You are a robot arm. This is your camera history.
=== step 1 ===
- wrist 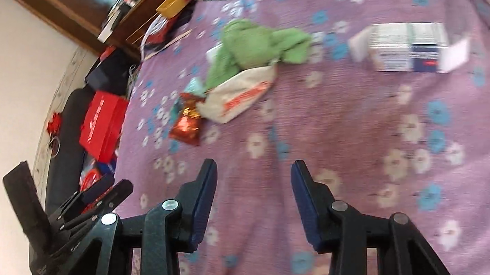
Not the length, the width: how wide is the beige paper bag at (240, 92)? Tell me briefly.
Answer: Somewhere near 1.7 inches.
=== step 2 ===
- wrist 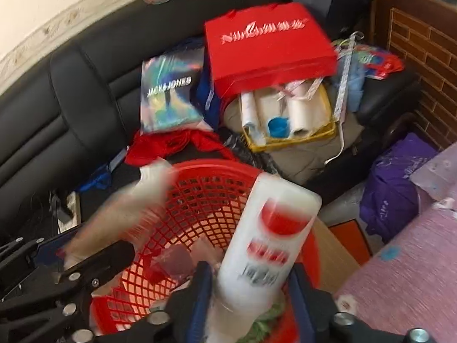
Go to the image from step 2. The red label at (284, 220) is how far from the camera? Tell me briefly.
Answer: Roughly 3.9 inches from the viewpoint.
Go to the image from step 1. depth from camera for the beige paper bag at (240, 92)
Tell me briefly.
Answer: 9.3 inches from the camera.
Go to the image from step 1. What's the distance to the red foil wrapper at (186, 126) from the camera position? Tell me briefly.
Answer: 10.9 inches, roughly.
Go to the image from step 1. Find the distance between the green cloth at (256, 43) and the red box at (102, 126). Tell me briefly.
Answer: Looks like 40.7 inches.
